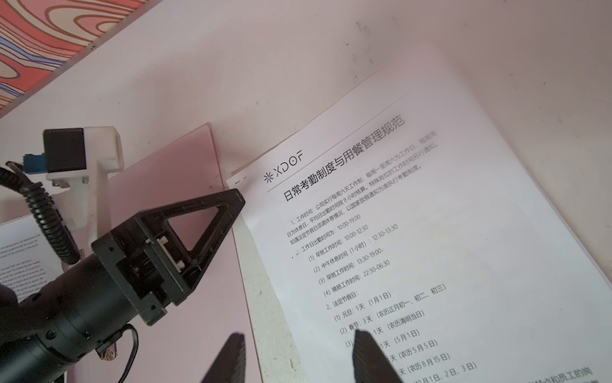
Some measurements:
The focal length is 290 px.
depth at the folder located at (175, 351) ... 12.2 inches
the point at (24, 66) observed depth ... 18.5 inches
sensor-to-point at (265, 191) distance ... 10.9 inches
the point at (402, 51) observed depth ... 9.2 inches
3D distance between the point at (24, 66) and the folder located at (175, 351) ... 20.5 inches
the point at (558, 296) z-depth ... 7.3 inches
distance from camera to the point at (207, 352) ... 11.5 inches
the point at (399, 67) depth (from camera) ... 9.2 inches
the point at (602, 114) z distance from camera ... 7.2 inches
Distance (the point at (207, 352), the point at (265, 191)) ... 6.5 inches
